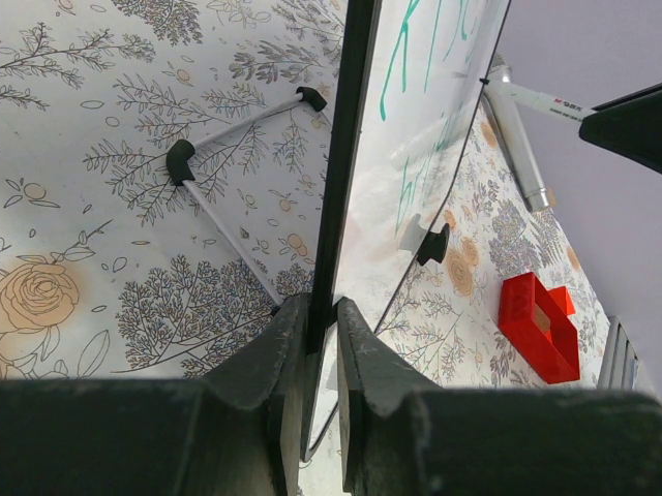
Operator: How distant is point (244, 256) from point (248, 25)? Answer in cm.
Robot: 18 centimeters
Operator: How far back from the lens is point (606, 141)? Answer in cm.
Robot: 24 centimeters
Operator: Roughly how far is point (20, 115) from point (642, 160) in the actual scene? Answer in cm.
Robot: 30 centimeters
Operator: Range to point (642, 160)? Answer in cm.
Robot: 23 centimeters
